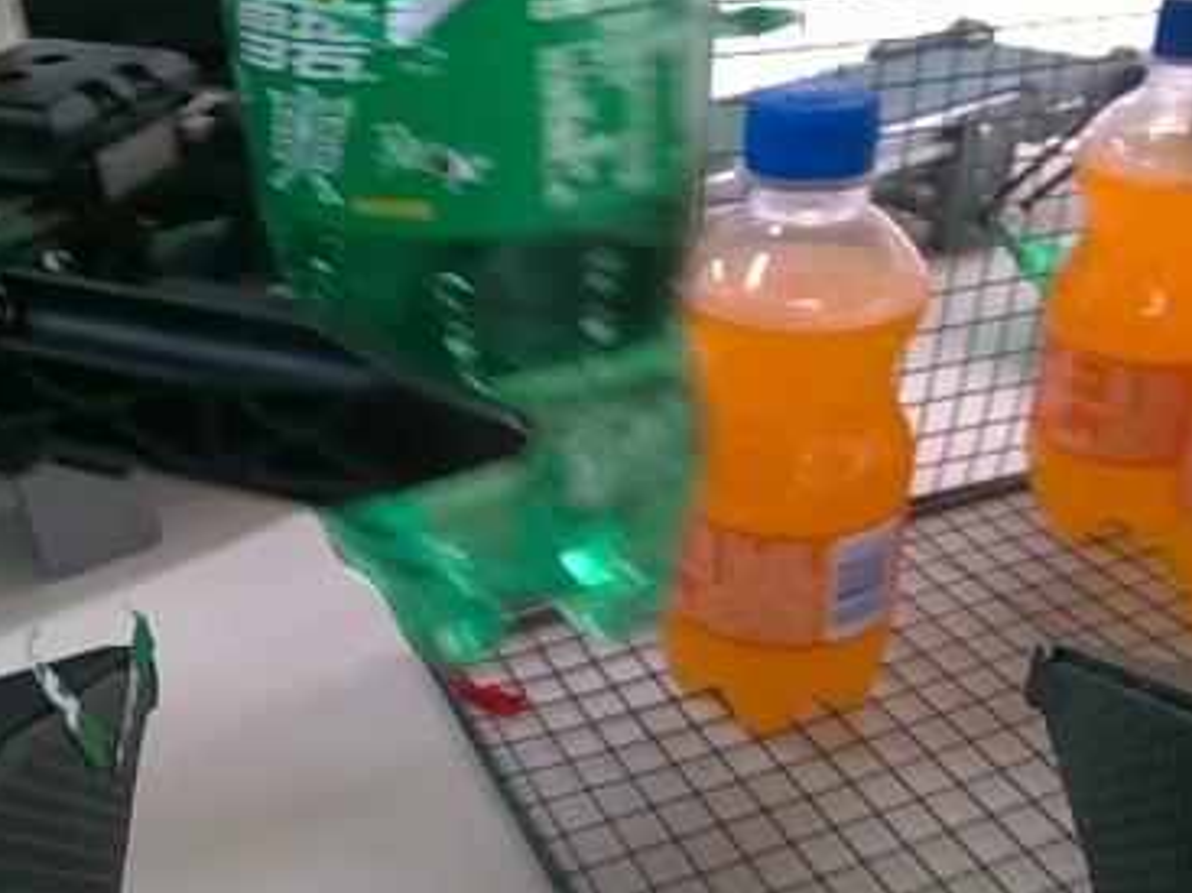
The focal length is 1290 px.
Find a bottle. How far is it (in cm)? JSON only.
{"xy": [807, 284], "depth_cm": 28.2}
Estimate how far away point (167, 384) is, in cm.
16.9
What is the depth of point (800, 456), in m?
0.295
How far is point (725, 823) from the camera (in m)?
0.319
